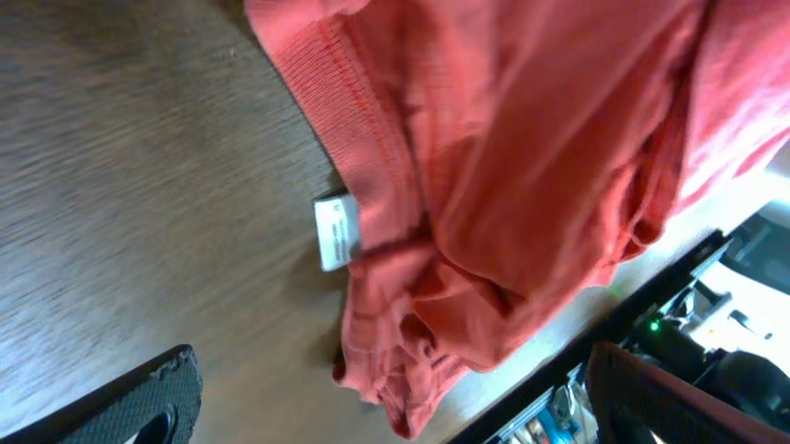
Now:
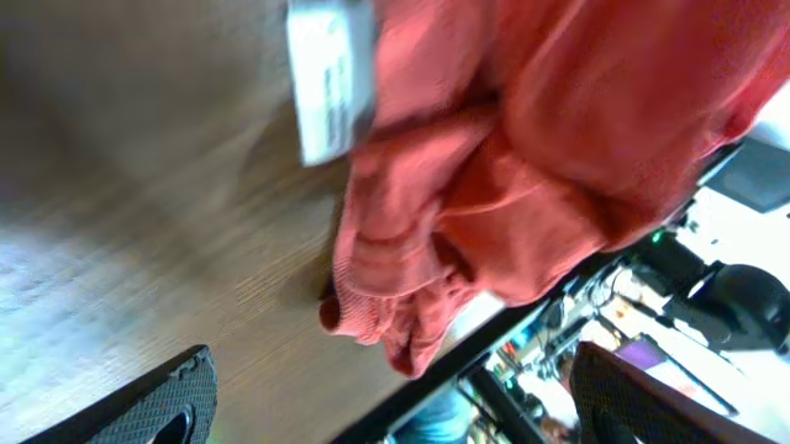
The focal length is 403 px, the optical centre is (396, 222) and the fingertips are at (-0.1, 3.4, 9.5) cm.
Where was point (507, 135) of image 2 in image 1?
[442, 253]
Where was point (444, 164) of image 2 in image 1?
[406, 269]
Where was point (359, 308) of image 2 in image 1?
[359, 366]
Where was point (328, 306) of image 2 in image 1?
[338, 366]
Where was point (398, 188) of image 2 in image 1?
[375, 284]
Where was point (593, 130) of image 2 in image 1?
[490, 250]
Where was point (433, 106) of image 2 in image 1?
[397, 238]
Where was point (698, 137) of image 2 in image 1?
[558, 254]
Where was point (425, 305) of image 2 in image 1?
[410, 369]
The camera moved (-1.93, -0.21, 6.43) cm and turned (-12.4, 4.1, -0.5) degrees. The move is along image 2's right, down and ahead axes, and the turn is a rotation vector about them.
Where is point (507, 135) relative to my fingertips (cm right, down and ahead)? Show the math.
In image 1: (442, 253)
Lens distortion: small
Corrected for the turn = (442, 253) rotated by (12.4, -4.1, 0.5) degrees = (413, 166)
Disparity in x = 413 - 507 = -94 px
Pixels from centre = 413 - 396 = 17 px
Depth = (focal length * move right - pixels from centre * move ahead) / disparity = (403 * (-1.93) - 17 * 6.43) / (-94) = (-777.79 - 109.31) / (-94) = -887.1 / (-94) = 9.4 cm
Right of the camera = (x - centre x) * depth / focal length = (507 - 396) * 9.4 / 403 = 2.6 cm
Down from the camera = (y - centre y) * depth / focal length = (135 - 222) * 9.4 / 403 = -2.0 cm
Offset = (right, down, depth) - fingertips = (2.6, -2.0, 9.4) - (-0.1, 3.4, 9.5) = (2.7, -5.4, -0.1) cm
Would closing now pinch that exact spot? no
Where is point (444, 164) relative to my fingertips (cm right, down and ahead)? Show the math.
In image 1: (406, 269)
Lens distortion: small
Corrected for the turn = (406, 269) rotated by (12.4, -4.1, 0.5) degrees = (377, 181)
Disparity in x = 377 - 444 = -67 px
Pixels from centre = 377 - 396 = -19 px
Depth = (focal length * move right - pixels from centre * move ahead) / disparity = (403 * (-1.93) - (-19) * 6.43) / (-67) = (-777.79 - (-122.17)) / (-67) = -655.62 / (-67) = 9.8 cm
Right of the camera = (x - centre x) * depth / focal length = (444 - 396) * 9.8 / 403 = 1.2 cm
Down from the camera = (y - centre y) * depth / focal length = (164 - 222) * 9.8 / 403 = -1.4 cm
Offset = (right, down, depth) - fingertips = (1.2, -1.4, 9.8) - (-0.1, 3.4, 9.5) = (1.3, -4.8, 0.3) cm
Would closing now pinch that exact spot? no
